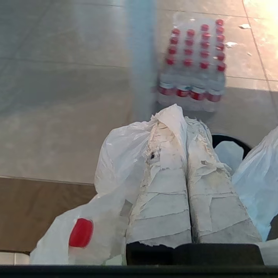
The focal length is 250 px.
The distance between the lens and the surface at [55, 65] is 1.224 m.
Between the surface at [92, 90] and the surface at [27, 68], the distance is 0.356 m.
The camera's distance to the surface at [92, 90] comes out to 1.110 m.
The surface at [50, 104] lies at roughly 1.060 m from the camera.
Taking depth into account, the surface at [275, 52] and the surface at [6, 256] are 1.513 m apart.
